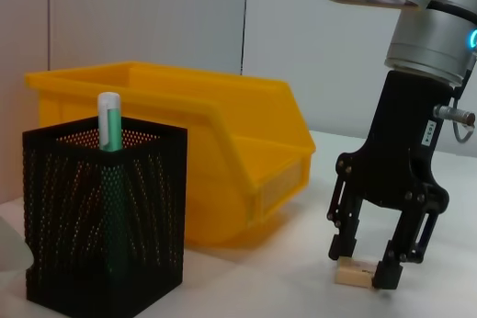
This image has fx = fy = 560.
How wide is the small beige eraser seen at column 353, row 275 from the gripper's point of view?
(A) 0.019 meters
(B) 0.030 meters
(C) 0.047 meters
A
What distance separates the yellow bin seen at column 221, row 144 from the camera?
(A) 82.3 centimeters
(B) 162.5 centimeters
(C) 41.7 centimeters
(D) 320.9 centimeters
C
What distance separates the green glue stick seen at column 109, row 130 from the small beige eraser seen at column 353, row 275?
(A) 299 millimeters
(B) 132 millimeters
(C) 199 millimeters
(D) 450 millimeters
C
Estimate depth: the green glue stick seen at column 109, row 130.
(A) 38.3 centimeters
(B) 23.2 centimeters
A
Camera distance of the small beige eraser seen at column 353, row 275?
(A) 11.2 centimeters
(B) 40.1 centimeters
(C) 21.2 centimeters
B
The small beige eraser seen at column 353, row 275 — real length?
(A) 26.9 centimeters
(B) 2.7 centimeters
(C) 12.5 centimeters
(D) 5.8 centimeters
B
